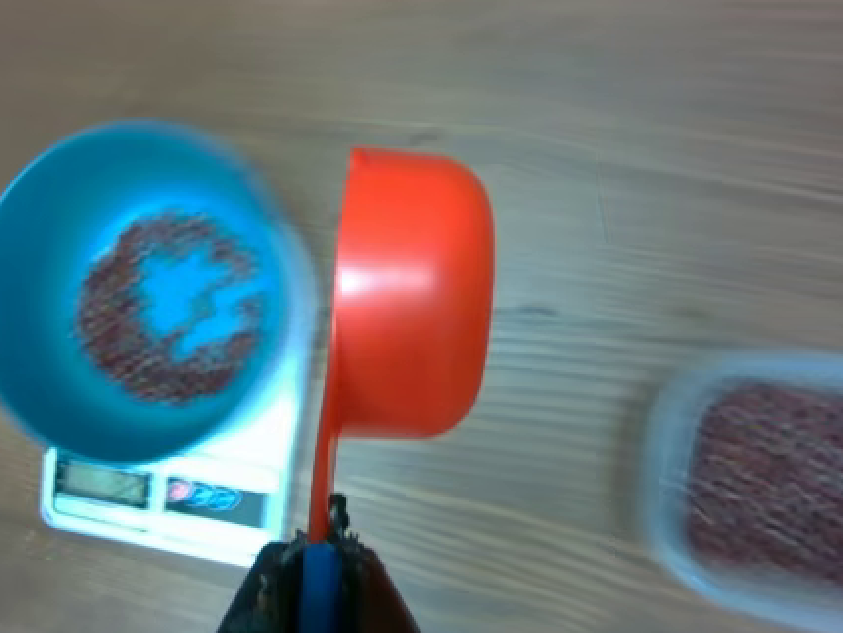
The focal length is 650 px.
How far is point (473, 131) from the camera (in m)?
0.391
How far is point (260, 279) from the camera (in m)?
0.360
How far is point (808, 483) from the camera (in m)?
0.311
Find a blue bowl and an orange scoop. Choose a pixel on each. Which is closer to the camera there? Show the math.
Blue bowl: at (133, 169), depth ≈ 34.4 cm
Orange scoop: at (414, 230), depth ≈ 10.5 cm
Depths: 10.5 < 34.4
Answer: orange scoop
